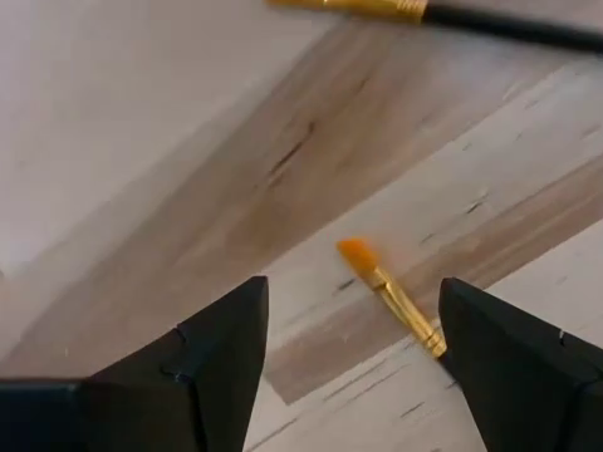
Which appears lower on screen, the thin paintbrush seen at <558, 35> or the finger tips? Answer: The finger tips.
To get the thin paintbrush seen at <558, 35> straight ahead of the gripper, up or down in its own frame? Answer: Up.
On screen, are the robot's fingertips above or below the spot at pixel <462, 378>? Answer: Above.
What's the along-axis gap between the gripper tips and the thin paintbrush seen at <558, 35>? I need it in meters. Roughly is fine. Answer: Approx. 0.03 meters.
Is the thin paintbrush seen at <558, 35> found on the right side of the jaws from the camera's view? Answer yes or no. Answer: yes
